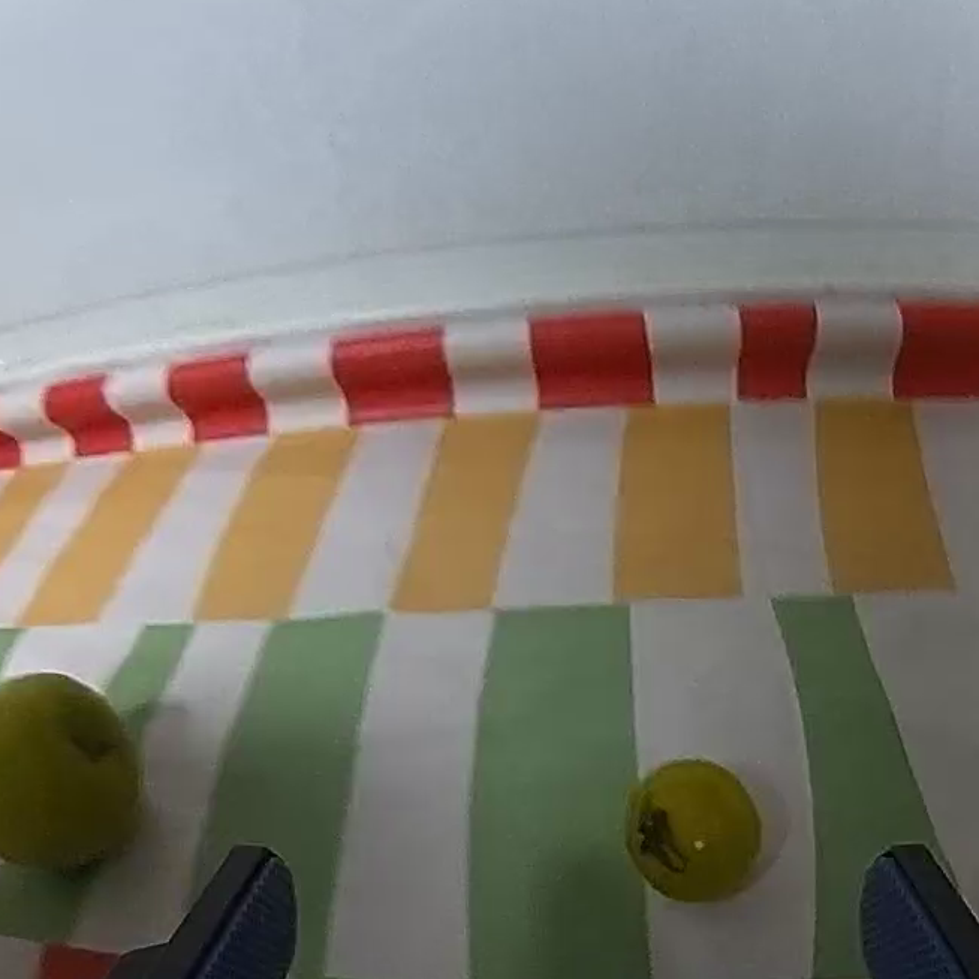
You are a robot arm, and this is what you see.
Input: Could you tell me the width of the small yellow-green fruit at (693, 831)? Round it.
Output: The small yellow-green fruit at (693, 831) is approximately 1 inch in width.
